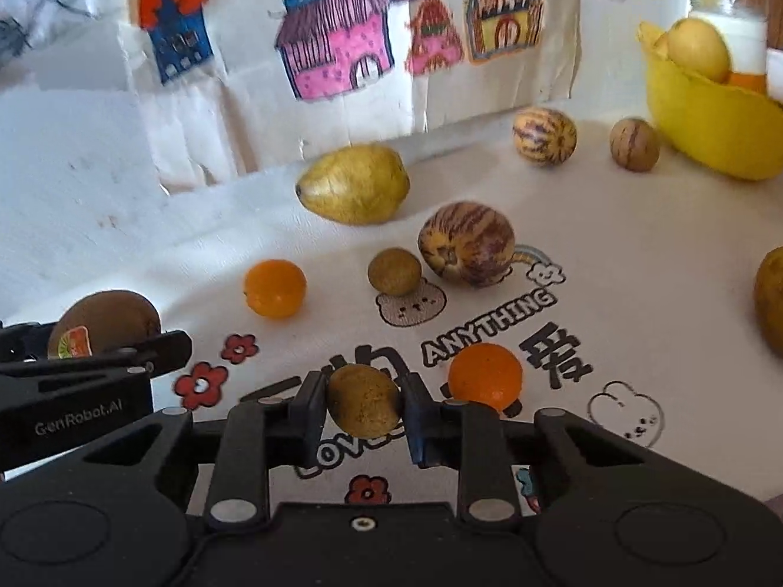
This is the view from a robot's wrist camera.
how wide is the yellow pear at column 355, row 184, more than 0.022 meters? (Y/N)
Y
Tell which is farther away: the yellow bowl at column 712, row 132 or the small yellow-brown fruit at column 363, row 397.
The yellow bowl is more distant.
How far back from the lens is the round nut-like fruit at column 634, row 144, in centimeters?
The camera is 30.4 centimeters from the round nut-like fruit at column 634, row 144.
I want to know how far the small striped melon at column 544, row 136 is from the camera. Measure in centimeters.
Roughly 30.4 centimeters from the viewpoint.
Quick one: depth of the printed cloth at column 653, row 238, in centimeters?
Its depth is about 26.1 centimeters.
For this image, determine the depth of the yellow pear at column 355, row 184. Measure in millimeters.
Estimated at 267 millimeters.
